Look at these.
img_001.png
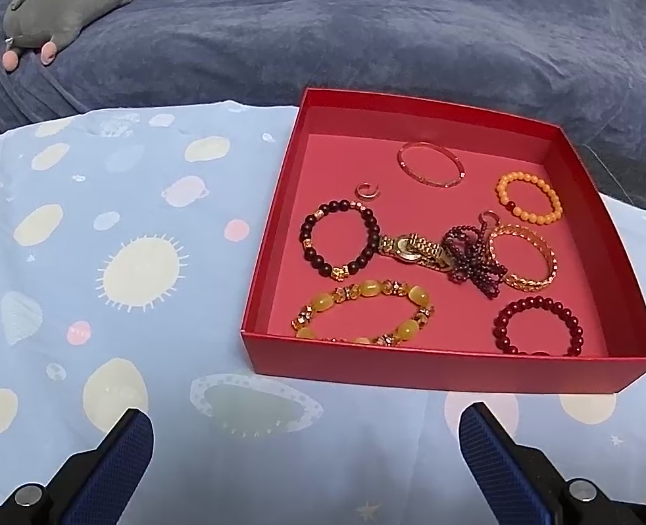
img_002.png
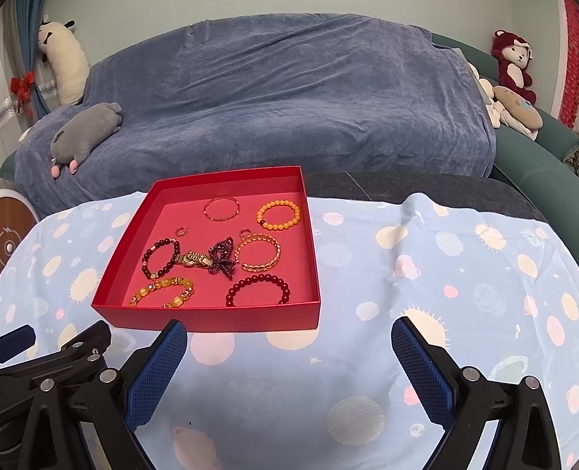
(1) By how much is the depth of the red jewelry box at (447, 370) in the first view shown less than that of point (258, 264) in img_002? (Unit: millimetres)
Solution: 108 millimetres
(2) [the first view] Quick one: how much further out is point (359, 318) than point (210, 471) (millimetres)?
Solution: Roughly 60 millimetres
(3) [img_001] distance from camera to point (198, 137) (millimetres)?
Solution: Roughly 370 millimetres
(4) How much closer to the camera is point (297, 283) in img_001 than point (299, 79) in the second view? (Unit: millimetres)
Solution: 731 millimetres
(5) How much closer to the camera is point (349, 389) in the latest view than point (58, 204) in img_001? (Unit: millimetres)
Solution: 129 millimetres
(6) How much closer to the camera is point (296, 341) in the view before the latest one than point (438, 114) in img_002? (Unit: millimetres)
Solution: 701 millimetres
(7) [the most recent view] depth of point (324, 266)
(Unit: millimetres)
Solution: Roughly 294 millimetres
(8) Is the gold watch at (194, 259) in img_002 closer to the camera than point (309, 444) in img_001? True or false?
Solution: False
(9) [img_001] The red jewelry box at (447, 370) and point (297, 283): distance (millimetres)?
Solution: Roughly 111 millimetres
